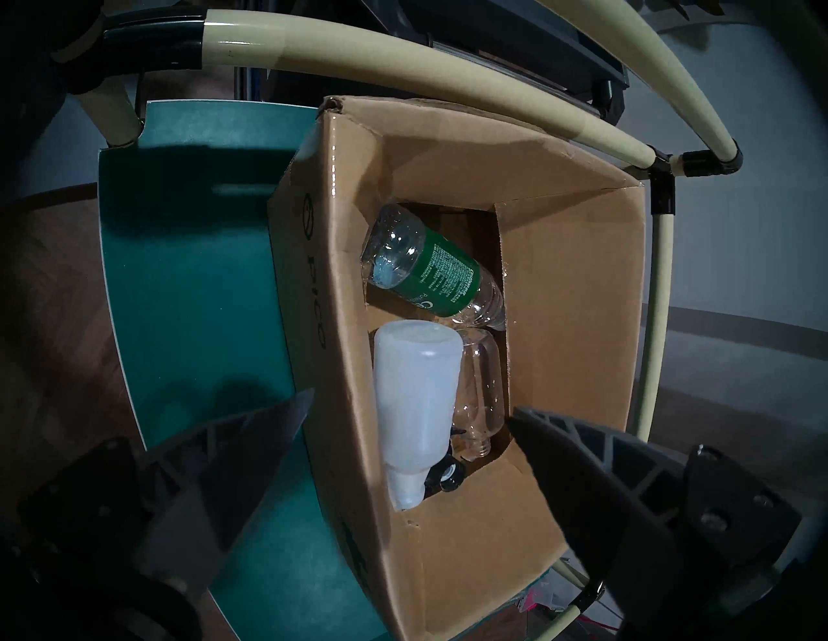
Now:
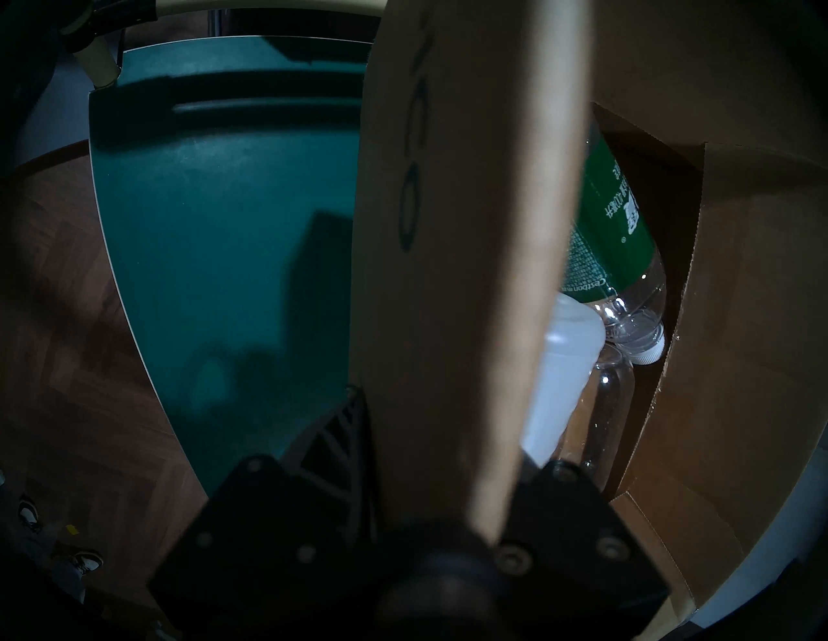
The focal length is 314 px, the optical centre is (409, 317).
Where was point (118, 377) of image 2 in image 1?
[111, 435]
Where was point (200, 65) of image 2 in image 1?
[248, 136]
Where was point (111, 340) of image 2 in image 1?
[107, 395]
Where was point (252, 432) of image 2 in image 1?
[279, 559]
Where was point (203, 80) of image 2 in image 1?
[252, 157]
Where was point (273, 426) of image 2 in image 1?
[302, 552]
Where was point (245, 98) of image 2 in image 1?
hidden
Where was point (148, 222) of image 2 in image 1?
[174, 328]
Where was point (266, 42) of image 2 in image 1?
hidden
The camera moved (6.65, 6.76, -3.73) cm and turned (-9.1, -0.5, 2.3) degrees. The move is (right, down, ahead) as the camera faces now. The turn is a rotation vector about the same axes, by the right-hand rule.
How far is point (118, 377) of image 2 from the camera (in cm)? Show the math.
In image 1: (111, 435)
Lens distortion: too large to triangulate
Estimated depth ≈ 86.2 cm
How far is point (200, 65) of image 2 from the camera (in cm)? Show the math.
In image 1: (248, 136)
Lens distortion: too large to triangulate
Estimated depth ≈ 23.4 cm
